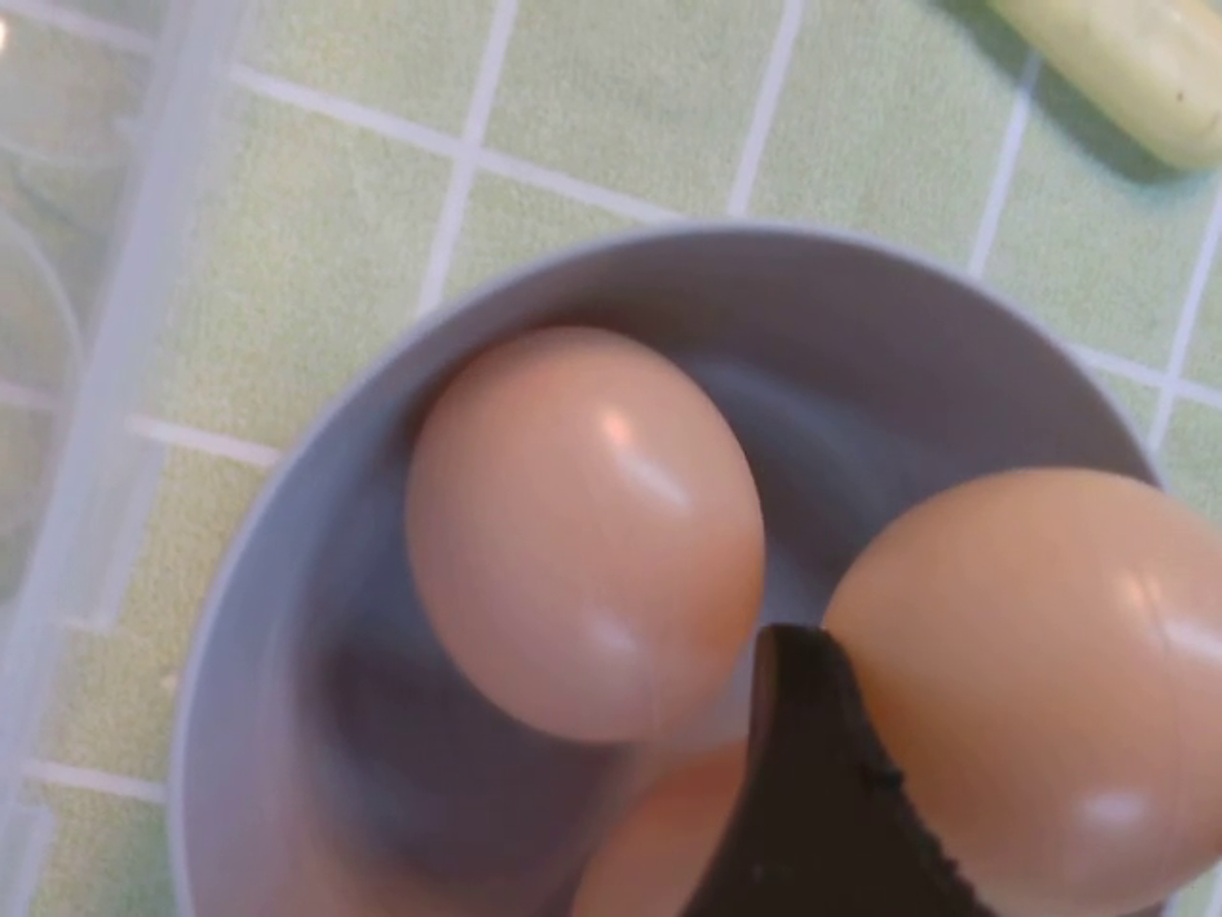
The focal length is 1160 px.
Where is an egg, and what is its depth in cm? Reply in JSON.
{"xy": [587, 520], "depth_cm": 13.3}
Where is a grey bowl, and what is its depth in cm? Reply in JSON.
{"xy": [346, 782], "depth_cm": 16.4}
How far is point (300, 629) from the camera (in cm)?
15.8
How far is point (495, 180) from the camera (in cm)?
16.4
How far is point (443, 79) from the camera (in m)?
0.161
